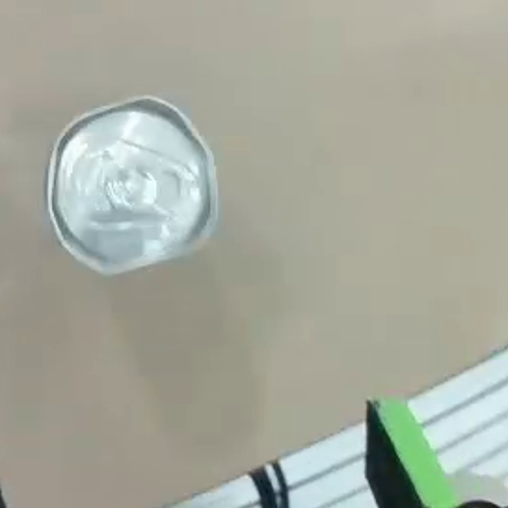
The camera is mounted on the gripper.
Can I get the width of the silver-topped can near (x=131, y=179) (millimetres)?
50
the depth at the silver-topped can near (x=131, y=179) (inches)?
7.6
